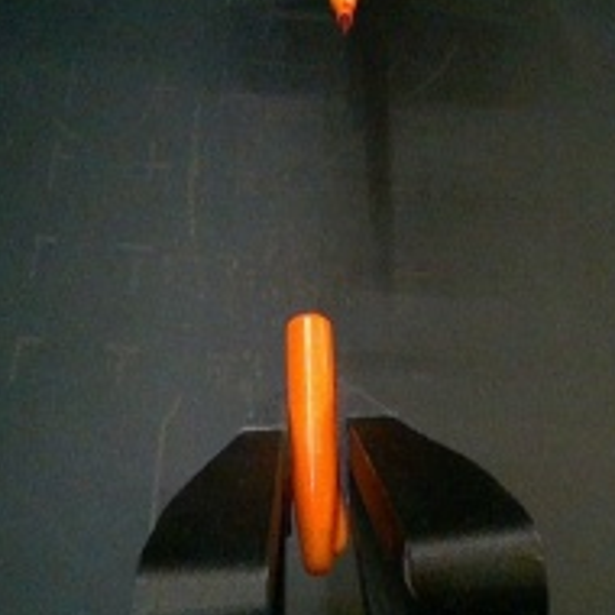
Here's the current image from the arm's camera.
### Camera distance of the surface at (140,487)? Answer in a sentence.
The depth of the surface at (140,487) is 21.3 centimeters.

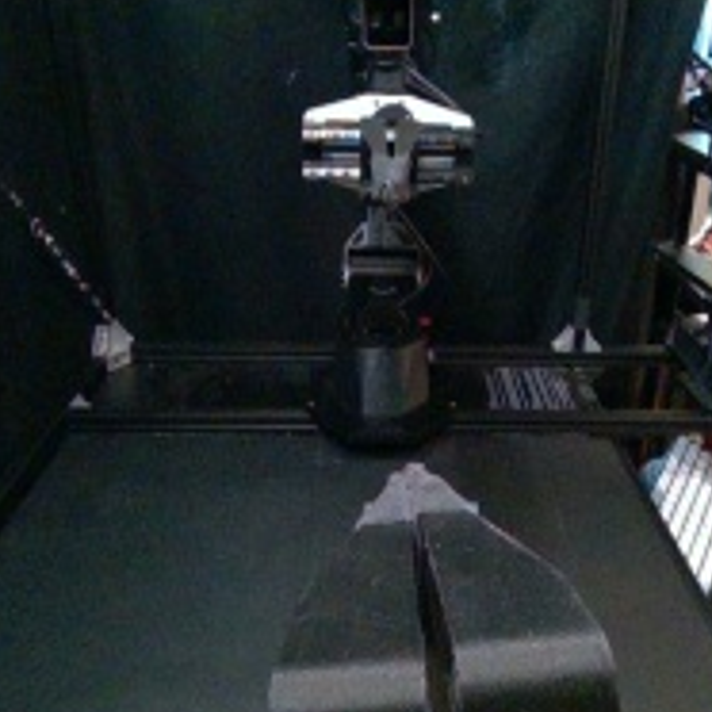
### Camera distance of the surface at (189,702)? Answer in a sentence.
The depth of the surface at (189,702) is 46.9 centimeters.

